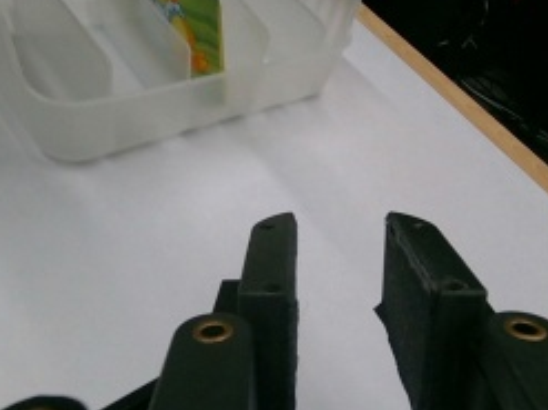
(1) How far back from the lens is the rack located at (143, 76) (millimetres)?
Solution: Approx. 333 millimeters
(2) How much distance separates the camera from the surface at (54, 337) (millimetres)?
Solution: Approx. 215 millimeters
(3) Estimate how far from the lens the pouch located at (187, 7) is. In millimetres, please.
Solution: Approx. 264 millimeters
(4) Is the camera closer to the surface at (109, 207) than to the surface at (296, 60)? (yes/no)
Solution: Yes
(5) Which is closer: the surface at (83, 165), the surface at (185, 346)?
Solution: The surface at (185, 346)
